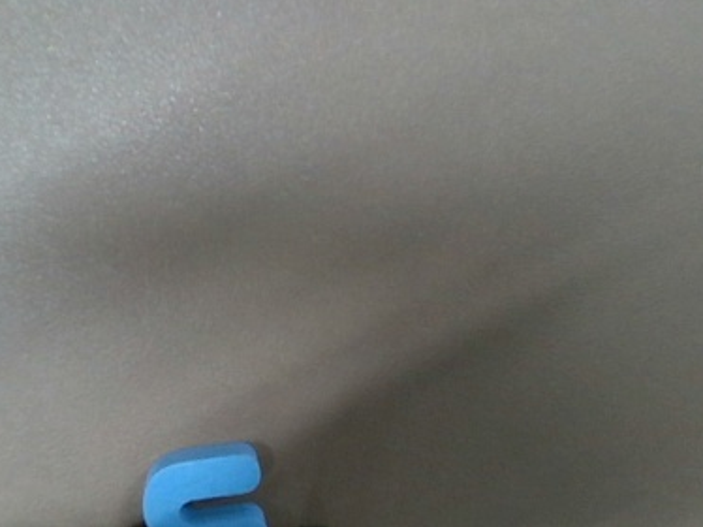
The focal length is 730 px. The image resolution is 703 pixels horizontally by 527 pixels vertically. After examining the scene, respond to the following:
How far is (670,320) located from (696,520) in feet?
0.157

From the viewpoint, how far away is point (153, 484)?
14.4 cm

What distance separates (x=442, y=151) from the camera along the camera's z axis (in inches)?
6.10

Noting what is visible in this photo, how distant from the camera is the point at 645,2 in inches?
6.32

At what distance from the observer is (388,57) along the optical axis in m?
0.151

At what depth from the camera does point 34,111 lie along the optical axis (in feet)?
0.453

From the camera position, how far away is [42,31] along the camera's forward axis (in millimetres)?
137

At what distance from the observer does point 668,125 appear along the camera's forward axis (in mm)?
164

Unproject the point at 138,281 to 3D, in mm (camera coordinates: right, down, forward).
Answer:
(-44, 4, 145)

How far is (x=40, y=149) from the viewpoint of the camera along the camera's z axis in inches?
5.47

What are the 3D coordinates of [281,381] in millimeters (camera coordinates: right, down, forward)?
(-15, 25, 153)

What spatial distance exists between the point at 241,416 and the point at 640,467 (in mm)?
91

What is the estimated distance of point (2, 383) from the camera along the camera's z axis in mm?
141

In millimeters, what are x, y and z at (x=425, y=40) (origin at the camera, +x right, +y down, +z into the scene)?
(15, -45, 152)

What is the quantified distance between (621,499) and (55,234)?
0.450 ft

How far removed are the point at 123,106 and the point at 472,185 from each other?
7.3 centimetres

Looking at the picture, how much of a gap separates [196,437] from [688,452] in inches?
4.37

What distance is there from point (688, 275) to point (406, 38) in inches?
3.17
